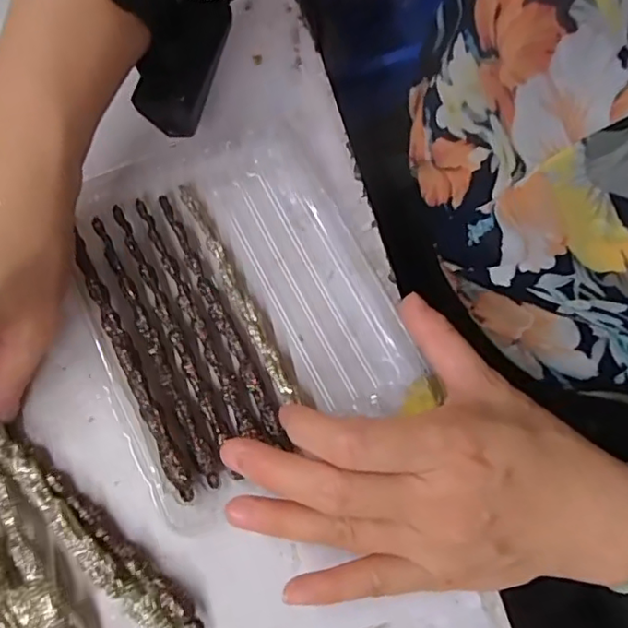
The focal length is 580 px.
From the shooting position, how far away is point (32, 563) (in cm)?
23.3

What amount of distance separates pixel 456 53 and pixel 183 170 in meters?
0.149

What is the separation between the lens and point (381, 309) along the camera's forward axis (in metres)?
0.317

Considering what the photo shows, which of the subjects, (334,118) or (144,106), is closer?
(144,106)

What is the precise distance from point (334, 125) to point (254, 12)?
0.102 meters

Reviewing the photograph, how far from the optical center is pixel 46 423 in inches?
10.69

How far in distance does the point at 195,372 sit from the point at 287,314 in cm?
6.0

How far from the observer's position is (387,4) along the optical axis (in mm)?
1332

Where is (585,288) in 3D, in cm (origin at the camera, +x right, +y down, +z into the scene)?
(11.0, -1.0, 26.1)

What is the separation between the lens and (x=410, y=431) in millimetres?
238

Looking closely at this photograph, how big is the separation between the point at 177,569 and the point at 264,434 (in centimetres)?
7.3

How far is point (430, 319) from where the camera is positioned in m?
0.281

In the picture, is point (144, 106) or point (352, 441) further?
point (144, 106)

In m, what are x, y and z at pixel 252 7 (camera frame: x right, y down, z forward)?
(-0.043, -0.198, 0.384)

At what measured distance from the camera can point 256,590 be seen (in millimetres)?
256

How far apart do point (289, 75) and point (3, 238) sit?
0.218 metres

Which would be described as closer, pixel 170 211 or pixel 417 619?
pixel 417 619

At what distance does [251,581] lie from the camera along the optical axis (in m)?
0.257

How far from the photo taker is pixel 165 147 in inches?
12.87

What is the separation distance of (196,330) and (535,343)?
198mm

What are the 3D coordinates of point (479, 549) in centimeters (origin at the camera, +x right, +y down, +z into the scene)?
(6.6, 9.7, 24.7)

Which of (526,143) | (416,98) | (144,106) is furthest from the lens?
(416,98)

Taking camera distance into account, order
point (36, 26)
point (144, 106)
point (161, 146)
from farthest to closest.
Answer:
point (161, 146), point (144, 106), point (36, 26)
